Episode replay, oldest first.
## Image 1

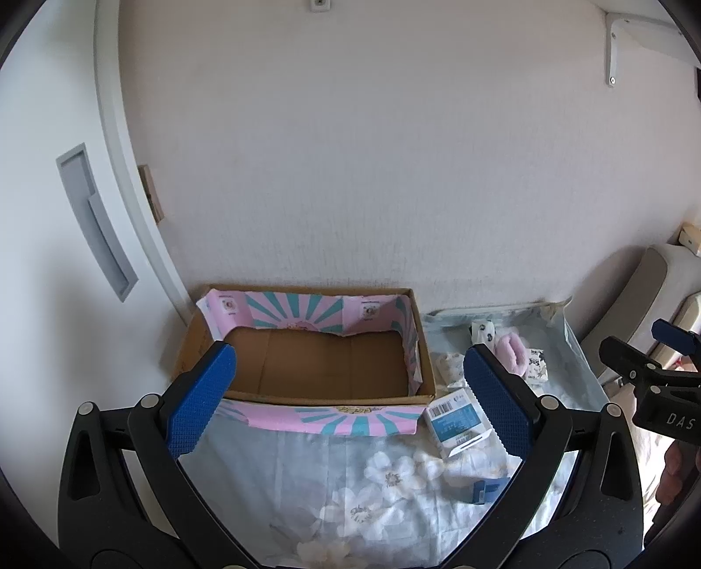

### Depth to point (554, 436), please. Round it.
About 5 centimetres from the camera.

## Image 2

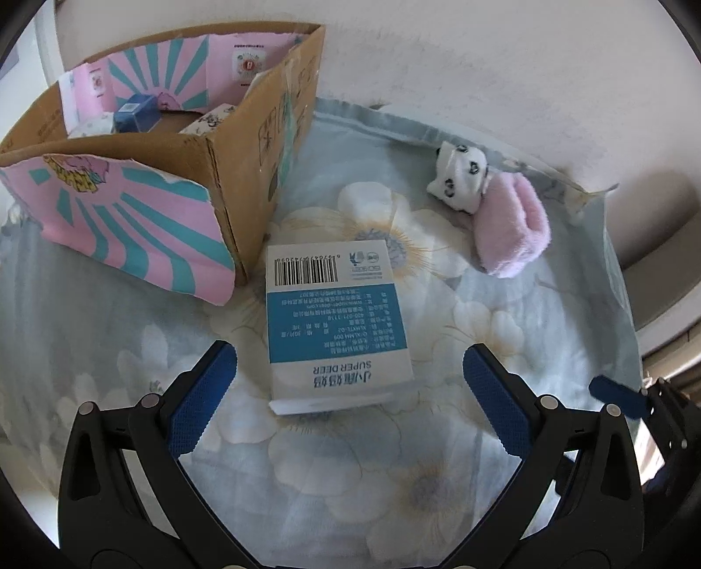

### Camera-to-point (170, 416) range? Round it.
Around 6 centimetres.

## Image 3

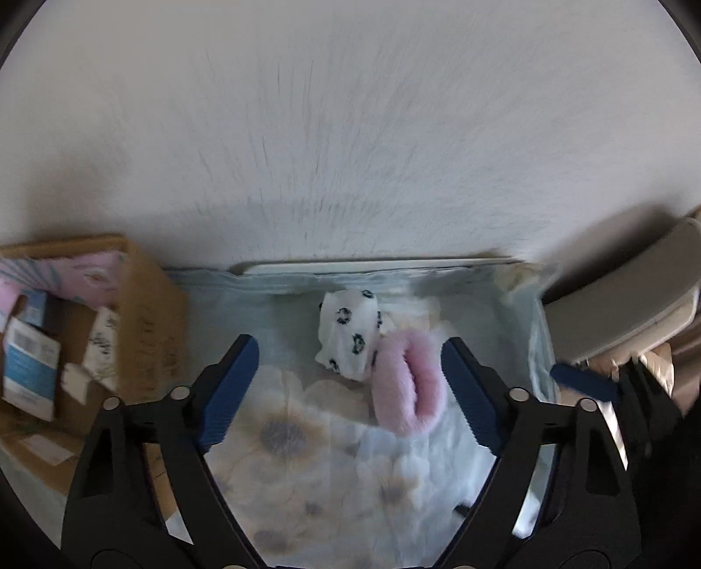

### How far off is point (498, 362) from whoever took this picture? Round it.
23 centimetres from the camera.

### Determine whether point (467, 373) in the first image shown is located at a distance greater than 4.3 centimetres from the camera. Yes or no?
Yes

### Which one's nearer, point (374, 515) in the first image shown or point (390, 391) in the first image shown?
Closer: point (374, 515) in the first image shown

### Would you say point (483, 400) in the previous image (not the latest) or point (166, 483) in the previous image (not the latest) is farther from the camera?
My answer is point (483, 400) in the previous image (not the latest).

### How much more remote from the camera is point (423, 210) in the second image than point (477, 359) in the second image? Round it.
12 centimetres farther.

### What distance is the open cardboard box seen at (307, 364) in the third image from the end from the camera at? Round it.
41 centimetres or so.

